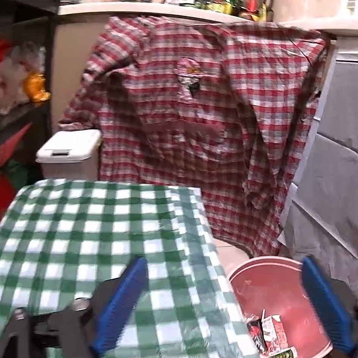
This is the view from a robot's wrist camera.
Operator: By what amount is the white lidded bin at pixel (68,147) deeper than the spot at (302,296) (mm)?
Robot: 259
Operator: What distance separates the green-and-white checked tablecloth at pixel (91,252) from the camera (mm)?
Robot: 386
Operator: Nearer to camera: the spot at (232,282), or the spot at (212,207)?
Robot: spot at (232,282)
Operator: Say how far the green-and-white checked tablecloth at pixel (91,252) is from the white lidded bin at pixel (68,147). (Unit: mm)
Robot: 422
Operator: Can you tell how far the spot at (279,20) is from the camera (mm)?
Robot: 992
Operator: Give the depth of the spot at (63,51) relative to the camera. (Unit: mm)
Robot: 709
